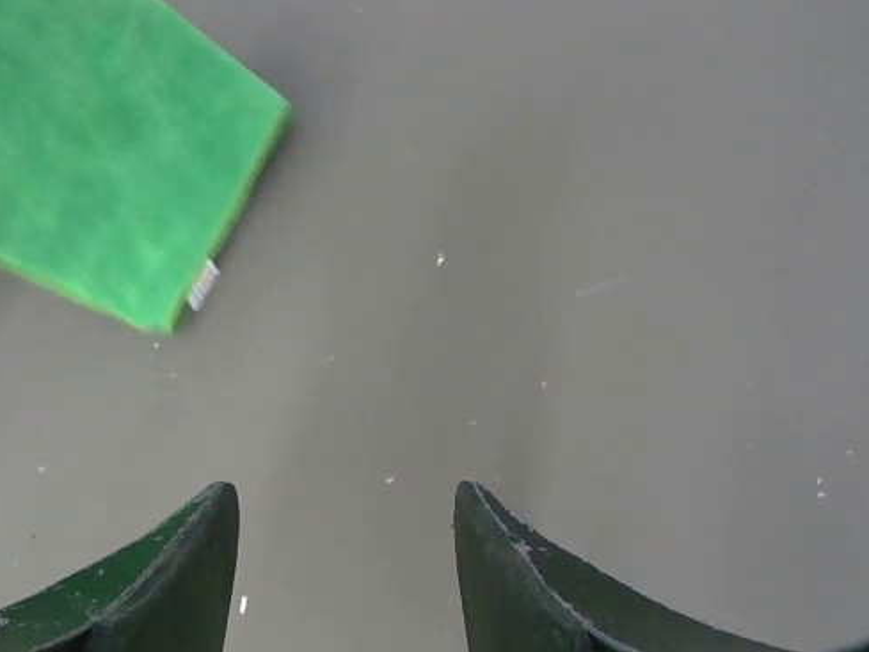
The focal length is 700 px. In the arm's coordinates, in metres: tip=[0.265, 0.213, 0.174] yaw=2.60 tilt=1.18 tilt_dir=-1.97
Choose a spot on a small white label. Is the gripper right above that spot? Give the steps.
Small white label: at (203, 288)
Going straight down, the gripper lands at: (469, 550)
Gap right in the picture ~ -0.134 m
Gap up in the picture ~ 0.138 m
Picture right, in the arm's axes = (cos(yaw), sin(yaw)) = (cos(2.60), sin(2.60)) = (-0.857, 0.516)
Picture up, in the arm's axes = (-sin(yaw), cos(yaw)) = (-0.516, -0.857)
Move = gap right * picture right + gap up * picture up = -0.134 * (-0.857, 0.516) + 0.138 * (-0.516, -0.857) = (0.044, -0.187) m
Target = tip + move = (0.265, 0.213) + (0.044, -0.187) = (0.309, 0.026) m
Distance to move = sqrt(0.044**2 + (-0.187)**2) = 0.192 m
Lined up (within 0.02 m)? 0.192 >= 0.02, so no
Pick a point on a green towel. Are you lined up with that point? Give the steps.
Green towel: at (45, 121)
Going straight down, the gripper lands at: (469, 550)
Gap right in the picture ~ -0.164 m
Gap up in the picture ~ 0.181 m
Picture right, in the arm's axes = (cos(yaw), sin(yaw)) = (cos(2.60), sin(2.60)) = (-0.857, 0.516)
Picture up, in the arm's axes = (-sin(yaw), cos(yaw)) = (-0.516, -0.857)
Move = gap right * picture right + gap up * picture up = -0.164 * (-0.857, 0.516) + 0.181 * (-0.516, -0.857) = (0.047, -0.240) m
Target = tip + move = (0.265, 0.213) + (0.047, -0.240) = (0.312, -0.027) m
Distance to move = sqrt(0.047**2 + (-0.240)**2) = 0.245 m
Lined up (within 0.02 m)? 0.245 >= 0.02, so no
